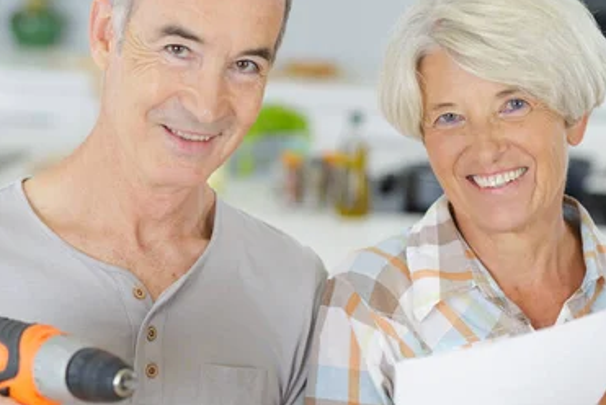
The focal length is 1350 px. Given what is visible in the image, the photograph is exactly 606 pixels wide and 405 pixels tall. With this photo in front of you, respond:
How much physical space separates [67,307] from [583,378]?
62 cm

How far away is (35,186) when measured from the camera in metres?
1.71

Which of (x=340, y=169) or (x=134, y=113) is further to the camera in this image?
(x=340, y=169)

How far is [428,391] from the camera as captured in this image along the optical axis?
4.21 feet

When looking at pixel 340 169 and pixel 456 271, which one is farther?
pixel 340 169

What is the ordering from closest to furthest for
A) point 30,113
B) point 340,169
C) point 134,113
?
1. point 134,113
2. point 340,169
3. point 30,113

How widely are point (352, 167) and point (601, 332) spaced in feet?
6.48

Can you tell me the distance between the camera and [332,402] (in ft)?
5.45

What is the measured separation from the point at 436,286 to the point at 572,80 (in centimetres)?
31

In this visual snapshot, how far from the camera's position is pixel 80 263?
1.64 meters

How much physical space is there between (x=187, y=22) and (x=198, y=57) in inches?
1.7

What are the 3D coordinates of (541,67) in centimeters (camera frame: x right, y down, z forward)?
(29, -17, 167)

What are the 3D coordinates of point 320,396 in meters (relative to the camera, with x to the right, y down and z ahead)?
(0.02, 0.24, 1.67)

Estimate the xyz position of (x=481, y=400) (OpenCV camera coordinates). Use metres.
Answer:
(0.18, 0.20, 1.33)

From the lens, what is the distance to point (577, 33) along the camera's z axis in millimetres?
1683

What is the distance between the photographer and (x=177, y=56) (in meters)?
1.59

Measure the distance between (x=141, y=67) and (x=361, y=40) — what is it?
161 inches

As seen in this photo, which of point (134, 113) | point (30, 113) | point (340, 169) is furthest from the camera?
point (30, 113)

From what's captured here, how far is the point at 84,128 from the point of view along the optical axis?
5.20 meters

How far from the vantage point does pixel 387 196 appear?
11.6ft

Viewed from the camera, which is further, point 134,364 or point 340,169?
point 340,169

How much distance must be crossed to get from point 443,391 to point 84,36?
4678mm

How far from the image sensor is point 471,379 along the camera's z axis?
130cm
